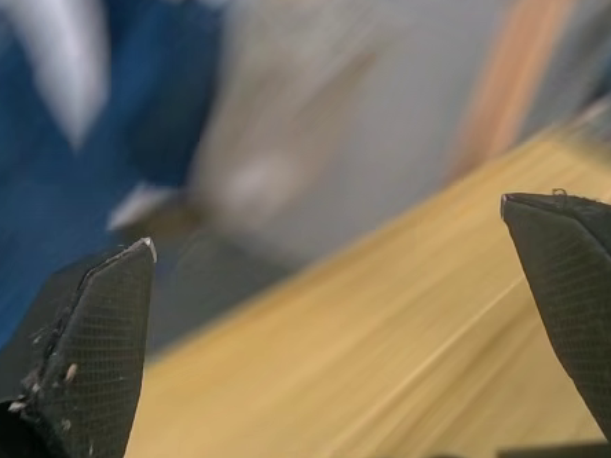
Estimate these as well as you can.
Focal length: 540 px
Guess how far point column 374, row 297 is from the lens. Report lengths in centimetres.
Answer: Roughly 34.0 cm.
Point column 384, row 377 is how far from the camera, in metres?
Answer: That's 0.297 m.
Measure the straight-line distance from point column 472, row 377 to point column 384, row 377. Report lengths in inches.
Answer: It comes to 2.0 in.
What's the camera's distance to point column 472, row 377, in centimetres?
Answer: 30.4 cm or so.
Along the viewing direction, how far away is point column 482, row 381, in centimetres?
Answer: I'd estimate 30.3 cm.
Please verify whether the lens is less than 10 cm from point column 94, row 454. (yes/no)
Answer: yes
